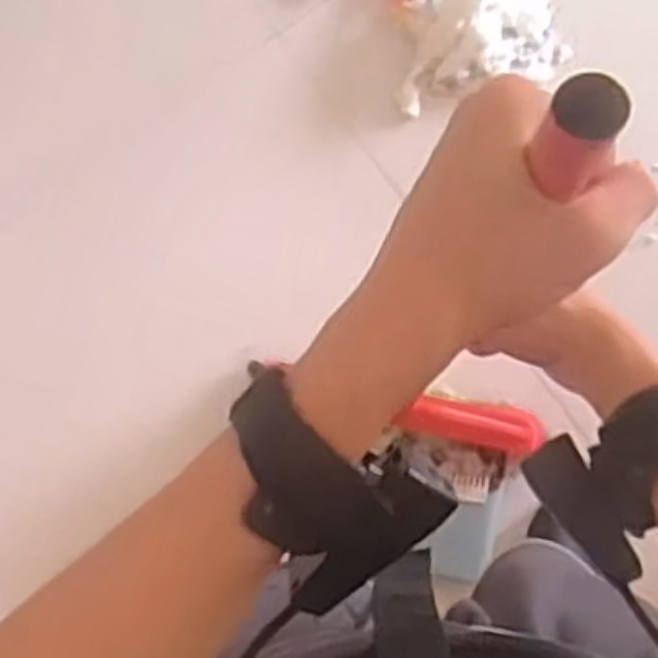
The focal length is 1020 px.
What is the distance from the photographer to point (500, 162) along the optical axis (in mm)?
346

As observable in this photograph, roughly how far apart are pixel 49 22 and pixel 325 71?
1.658ft

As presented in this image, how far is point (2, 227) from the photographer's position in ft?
5.647

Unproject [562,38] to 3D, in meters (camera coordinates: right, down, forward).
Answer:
(0.362, -0.450, 1.555)

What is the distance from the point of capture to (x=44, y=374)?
1.684m

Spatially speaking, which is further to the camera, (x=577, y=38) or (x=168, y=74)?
(x=168, y=74)

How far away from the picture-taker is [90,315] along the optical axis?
174.2 centimetres

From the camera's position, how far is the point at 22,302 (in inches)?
67.52

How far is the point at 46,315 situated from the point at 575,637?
130.3 centimetres

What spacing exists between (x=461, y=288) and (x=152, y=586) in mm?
146

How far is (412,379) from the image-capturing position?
357 mm

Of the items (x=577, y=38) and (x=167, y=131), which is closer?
(x=577, y=38)

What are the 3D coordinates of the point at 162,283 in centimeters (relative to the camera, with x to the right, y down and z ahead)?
(-28.7, -7.9, 176.0)

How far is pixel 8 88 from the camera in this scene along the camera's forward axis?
1741 millimetres

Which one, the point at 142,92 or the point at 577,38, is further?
the point at 142,92

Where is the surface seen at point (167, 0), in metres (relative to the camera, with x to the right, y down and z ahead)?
(-0.280, -0.568, 1.738)

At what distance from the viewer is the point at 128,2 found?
1.734 metres

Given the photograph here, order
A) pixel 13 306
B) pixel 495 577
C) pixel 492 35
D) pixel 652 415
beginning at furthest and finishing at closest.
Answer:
1. pixel 13 306
2. pixel 492 35
3. pixel 495 577
4. pixel 652 415

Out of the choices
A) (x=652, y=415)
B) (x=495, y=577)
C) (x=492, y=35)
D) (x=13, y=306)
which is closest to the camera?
(x=652, y=415)

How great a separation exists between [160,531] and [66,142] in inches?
60.92

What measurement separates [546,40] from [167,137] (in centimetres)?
67.4

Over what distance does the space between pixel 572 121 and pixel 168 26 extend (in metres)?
1.585

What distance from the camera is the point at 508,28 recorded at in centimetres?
151.6
